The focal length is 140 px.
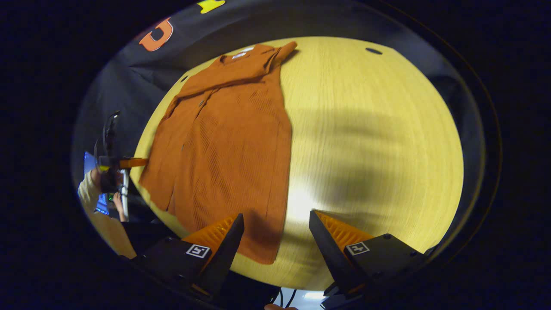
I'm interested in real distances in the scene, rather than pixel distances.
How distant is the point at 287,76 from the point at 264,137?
0.16 m

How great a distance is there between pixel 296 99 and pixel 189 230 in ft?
0.96

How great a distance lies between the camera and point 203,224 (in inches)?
6.11

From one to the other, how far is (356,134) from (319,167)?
0.07 metres

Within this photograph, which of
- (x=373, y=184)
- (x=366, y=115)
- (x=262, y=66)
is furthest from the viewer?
(x=262, y=66)

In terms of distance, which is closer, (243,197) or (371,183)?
(371,183)

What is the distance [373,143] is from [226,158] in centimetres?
19.8

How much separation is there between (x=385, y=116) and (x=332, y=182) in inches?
5.41

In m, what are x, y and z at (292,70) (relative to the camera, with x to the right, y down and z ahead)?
(0.034, -0.204, 0.231)

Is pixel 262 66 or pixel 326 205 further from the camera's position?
pixel 262 66

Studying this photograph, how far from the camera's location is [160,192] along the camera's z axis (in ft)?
0.77

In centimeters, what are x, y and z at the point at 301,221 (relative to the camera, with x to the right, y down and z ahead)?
(2.9, 8.1, 14.0)

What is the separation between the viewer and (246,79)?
0.761ft

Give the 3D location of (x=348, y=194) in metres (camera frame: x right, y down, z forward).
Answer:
(0.080, 0.046, 0.135)

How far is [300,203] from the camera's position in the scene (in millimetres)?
148

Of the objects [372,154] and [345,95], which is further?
[345,95]

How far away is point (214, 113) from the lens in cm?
23.5

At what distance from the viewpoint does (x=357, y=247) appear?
6.1 cm

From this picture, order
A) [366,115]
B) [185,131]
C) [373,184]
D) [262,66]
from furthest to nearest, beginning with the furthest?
[185,131] → [262,66] → [366,115] → [373,184]

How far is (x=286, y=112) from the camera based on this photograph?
0.643ft

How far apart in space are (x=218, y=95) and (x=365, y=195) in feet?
1.09

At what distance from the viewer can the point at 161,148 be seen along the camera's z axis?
286mm

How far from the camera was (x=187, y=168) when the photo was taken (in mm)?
200
